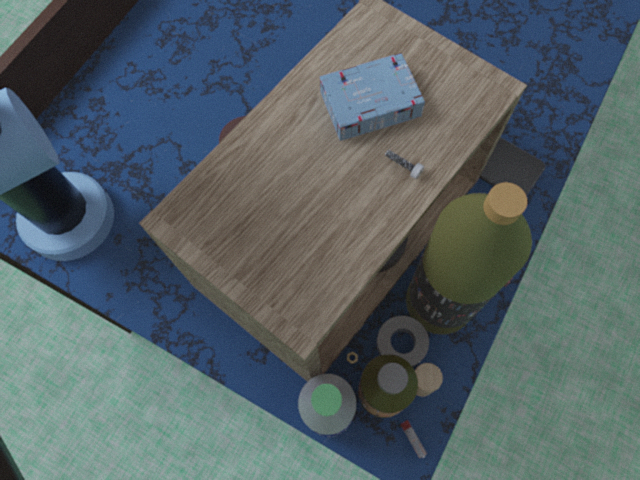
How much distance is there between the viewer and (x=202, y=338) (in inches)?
28.17

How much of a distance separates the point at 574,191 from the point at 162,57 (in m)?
1.24

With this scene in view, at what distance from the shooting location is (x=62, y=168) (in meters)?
0.81

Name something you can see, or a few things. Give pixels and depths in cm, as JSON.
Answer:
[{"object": "box", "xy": [371, 96], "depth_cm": 55.2}]

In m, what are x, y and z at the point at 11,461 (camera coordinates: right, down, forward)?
(-0.132, 0.095, 0.235)

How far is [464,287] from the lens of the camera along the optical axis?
0.52 meters

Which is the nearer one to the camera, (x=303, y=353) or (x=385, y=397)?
(x=303, y=353)

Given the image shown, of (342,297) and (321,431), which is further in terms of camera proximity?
(321,431)

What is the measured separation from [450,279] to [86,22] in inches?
27.18

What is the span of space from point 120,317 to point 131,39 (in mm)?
462

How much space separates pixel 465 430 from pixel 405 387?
90.8 cm

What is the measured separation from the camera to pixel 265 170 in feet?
1.82

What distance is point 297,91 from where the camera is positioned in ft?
1.93

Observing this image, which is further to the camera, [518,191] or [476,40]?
[476,40]

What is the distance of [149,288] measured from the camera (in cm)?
74.2

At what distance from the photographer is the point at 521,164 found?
78.4 cm

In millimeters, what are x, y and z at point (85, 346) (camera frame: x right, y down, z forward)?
(-630, 286, 1480)

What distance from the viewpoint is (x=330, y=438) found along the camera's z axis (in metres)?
0.67
